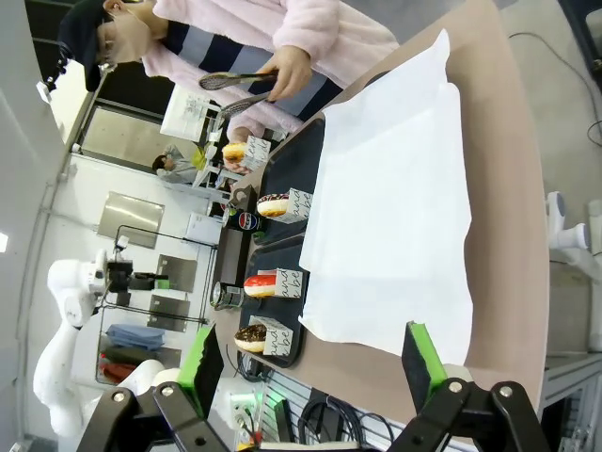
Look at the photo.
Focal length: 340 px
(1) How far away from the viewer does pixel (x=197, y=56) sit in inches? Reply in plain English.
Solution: About 29.5 inches from the camera.
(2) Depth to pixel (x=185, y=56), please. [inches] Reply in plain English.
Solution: Estimated at 29.5 inches.
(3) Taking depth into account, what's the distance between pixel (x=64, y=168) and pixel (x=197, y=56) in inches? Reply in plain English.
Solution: Straight line: 199.0 inches.
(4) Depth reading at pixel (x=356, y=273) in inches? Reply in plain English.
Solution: I'd estimate 18.5 inches.
